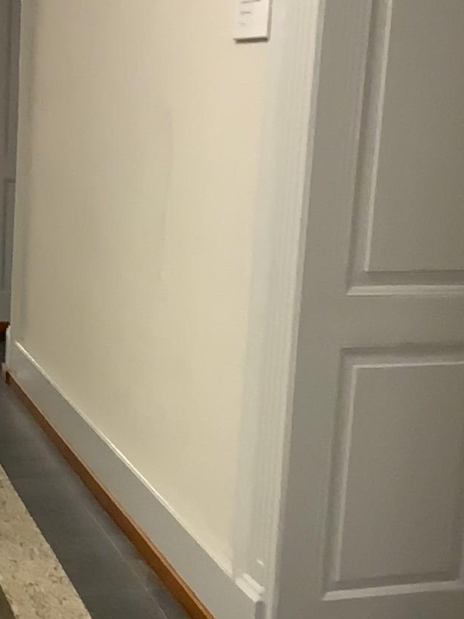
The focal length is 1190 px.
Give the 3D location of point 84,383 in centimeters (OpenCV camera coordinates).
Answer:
(-56, 28, 447)

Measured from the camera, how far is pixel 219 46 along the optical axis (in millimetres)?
3139

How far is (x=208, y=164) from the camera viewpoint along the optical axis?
3242mm

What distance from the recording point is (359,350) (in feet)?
9.03

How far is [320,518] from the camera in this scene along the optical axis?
9.19 ft

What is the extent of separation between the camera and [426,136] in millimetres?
2713

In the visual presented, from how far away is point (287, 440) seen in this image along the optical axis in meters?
2.73

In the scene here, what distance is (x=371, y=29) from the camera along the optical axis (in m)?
2.61

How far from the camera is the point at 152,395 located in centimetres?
368

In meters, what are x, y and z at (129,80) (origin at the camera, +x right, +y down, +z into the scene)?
(-0.34, -0.75, 3.91)

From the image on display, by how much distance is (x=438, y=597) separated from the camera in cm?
298
